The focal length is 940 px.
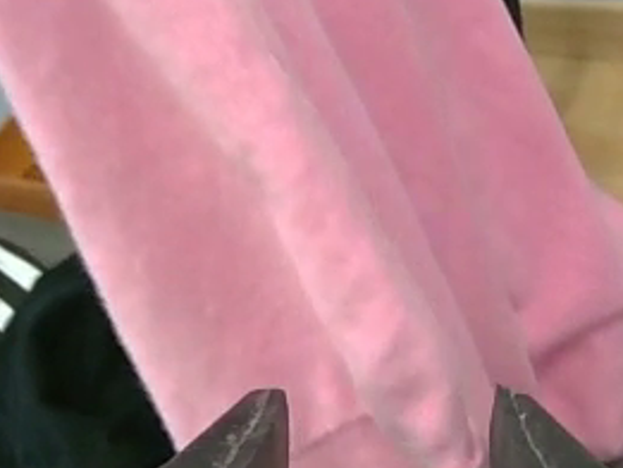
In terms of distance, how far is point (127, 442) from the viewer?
386 millimetres

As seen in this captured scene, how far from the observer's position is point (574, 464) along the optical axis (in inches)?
4.09

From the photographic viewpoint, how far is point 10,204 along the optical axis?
899 mm

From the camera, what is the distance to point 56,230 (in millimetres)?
865

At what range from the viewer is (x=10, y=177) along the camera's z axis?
2.865ft

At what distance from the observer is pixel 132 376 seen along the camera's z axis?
0.46m

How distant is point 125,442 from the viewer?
1.259ft

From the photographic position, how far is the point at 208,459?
0.360ft
